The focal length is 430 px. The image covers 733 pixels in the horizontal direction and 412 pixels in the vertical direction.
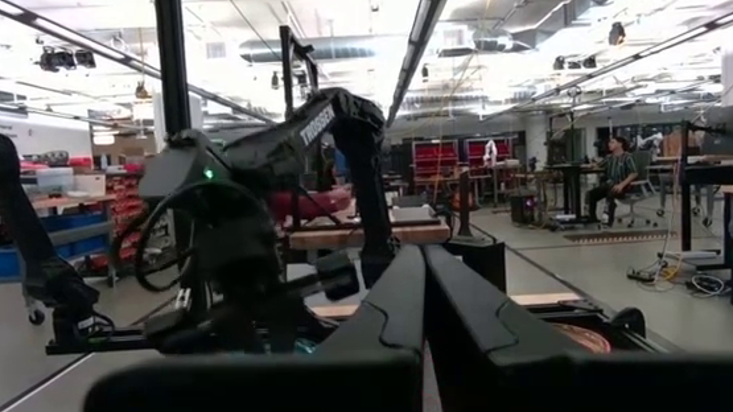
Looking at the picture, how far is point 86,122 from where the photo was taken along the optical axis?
16.933ft

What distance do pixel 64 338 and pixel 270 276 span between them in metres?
0.684

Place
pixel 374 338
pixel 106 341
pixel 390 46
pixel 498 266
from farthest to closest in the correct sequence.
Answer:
pixel 390 46 → pixel 498 266 → pixel 106 341 → pixel 374 338

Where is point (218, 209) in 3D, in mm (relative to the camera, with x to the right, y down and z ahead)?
(-128, 3, 377)

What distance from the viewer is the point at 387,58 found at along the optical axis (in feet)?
16.783

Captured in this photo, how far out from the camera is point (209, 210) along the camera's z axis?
372mm

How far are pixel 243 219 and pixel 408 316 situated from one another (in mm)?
331

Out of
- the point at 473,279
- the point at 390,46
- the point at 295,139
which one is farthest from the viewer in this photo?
the point at 390,46

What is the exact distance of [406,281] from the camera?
0.271 feet

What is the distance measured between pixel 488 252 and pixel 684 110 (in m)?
4.556

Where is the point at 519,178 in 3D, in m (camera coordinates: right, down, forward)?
(2.013, -0.355, 5.540)

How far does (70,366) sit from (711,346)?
384.8cm

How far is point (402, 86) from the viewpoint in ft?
16.112

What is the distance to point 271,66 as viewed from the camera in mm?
5133

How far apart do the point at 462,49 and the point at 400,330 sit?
17.697 feet

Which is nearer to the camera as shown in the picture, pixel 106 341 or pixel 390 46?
pixel 106 341

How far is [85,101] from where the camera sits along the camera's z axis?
507.7cm

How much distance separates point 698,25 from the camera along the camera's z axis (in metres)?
4.564

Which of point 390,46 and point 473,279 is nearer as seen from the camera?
point 473,279

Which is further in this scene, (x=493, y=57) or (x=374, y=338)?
(x=493, y=57)

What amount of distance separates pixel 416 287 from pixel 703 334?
3.175m

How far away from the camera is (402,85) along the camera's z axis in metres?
4.895

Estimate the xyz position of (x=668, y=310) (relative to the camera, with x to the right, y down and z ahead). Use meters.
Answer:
(2.048, 0.711, 2.817)
